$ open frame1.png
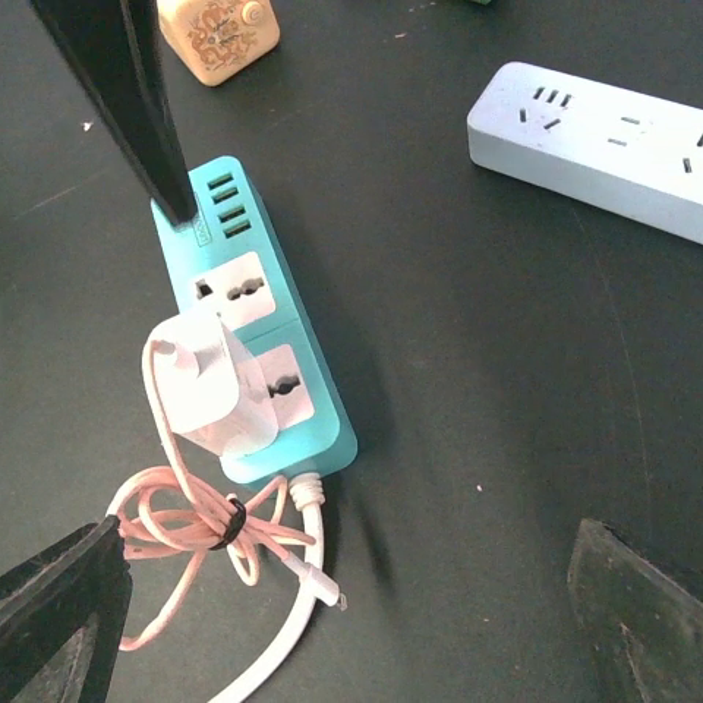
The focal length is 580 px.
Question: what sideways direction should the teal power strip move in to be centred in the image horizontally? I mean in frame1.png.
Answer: Right

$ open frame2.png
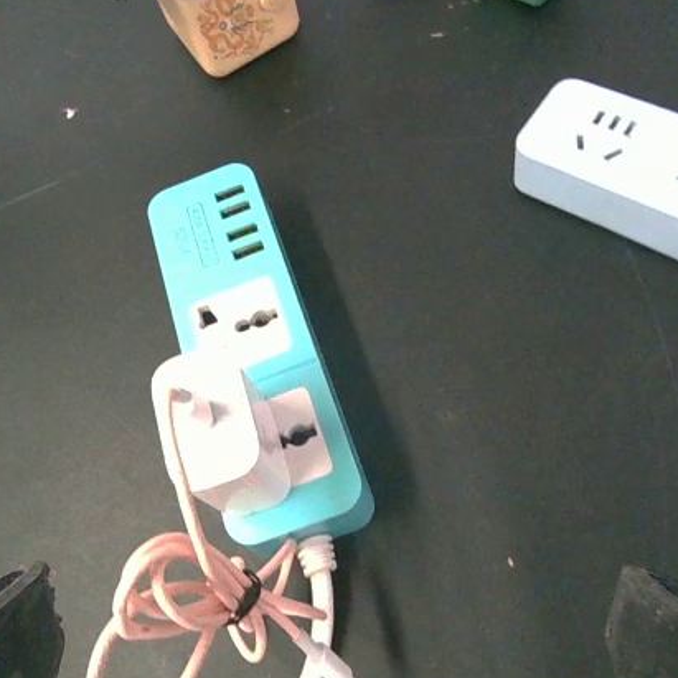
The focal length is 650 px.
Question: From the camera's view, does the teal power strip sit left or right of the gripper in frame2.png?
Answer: Left

